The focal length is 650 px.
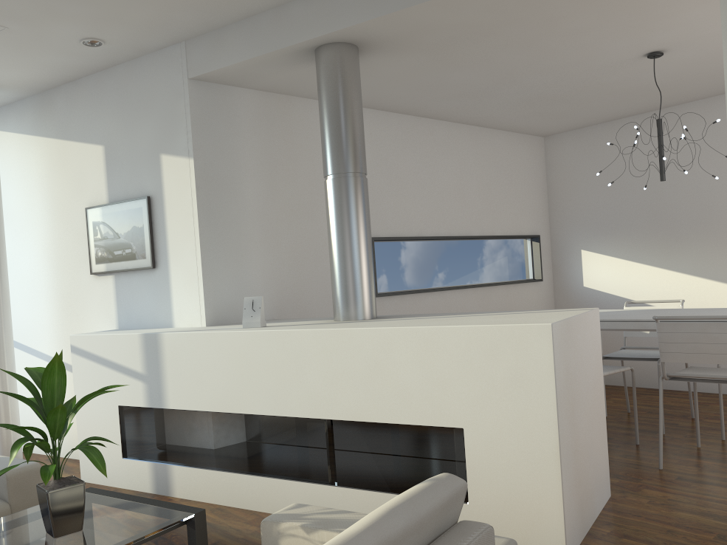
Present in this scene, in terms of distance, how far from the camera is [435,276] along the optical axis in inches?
196

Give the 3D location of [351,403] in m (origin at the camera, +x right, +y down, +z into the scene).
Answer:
(-0.05, 0.55, 2.72)

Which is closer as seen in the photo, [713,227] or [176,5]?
[176,5]

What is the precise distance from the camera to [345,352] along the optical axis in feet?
8.95

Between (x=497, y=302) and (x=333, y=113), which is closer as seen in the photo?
(x=333, y=113)

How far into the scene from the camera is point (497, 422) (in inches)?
94.0

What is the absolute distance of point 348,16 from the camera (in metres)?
3.03

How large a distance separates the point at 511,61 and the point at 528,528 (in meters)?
2.52

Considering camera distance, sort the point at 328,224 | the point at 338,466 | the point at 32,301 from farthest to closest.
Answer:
1. the point at 32,301
2. the point at 328,224
3. the point at 338,466

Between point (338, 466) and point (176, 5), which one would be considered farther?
point (176, 5)

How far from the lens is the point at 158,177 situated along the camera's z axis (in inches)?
147

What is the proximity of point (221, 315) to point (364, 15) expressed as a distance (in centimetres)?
174

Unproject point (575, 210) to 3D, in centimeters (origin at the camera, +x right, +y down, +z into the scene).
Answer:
(184, -54, 572)

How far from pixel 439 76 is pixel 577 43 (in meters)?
0.79

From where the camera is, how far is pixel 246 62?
3401 mm

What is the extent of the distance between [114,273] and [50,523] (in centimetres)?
213

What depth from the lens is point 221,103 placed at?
3.72 metres

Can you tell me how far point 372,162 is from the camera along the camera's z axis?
4488 mm

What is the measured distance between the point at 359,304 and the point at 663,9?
78.2 inches

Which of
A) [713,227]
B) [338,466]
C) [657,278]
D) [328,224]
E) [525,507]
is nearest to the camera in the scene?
[525,507]

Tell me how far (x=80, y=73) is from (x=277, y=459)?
265 centimetres

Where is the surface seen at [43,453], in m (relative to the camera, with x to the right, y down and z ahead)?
(-2.19, 1.24, 4.42)

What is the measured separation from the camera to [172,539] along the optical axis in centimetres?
273
